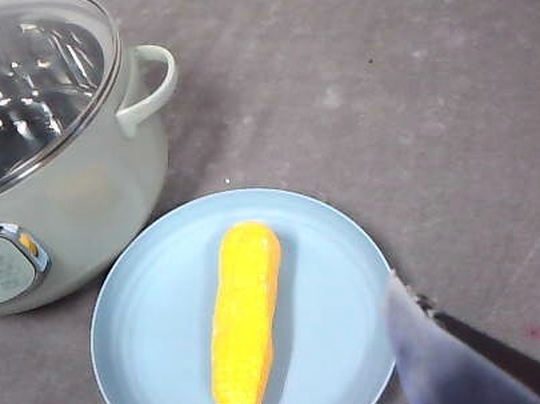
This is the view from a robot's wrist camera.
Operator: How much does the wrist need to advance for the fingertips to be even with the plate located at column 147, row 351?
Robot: 0.224 meters.
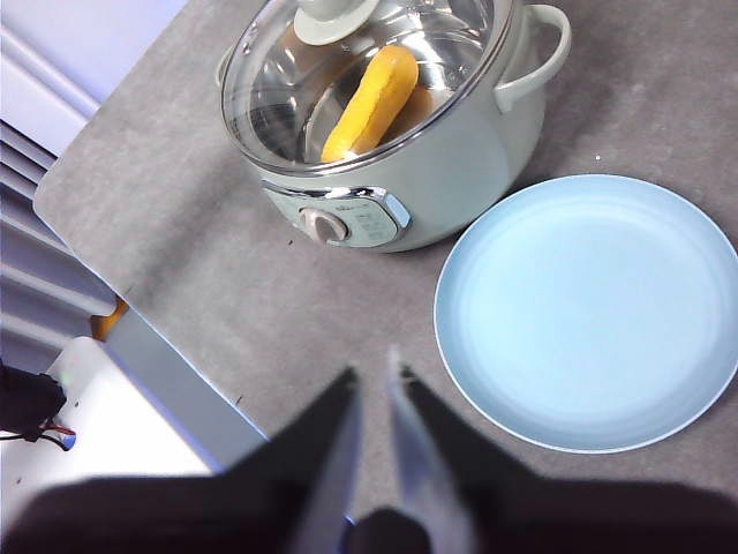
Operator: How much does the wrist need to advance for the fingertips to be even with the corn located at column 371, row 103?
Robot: 0.337 meters.
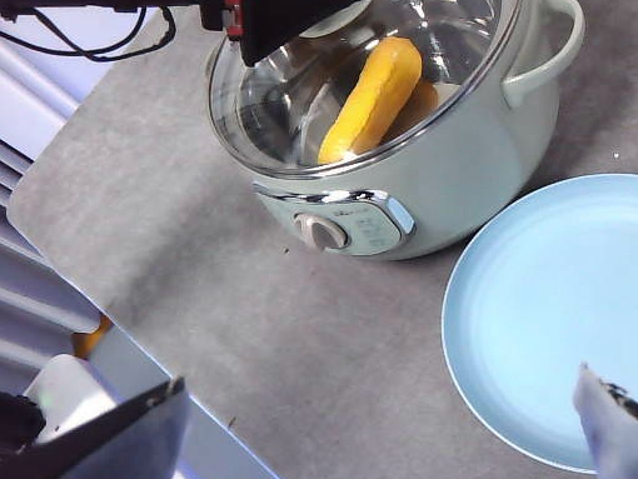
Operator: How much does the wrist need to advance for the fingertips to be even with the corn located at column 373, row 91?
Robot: 0.343 meters.
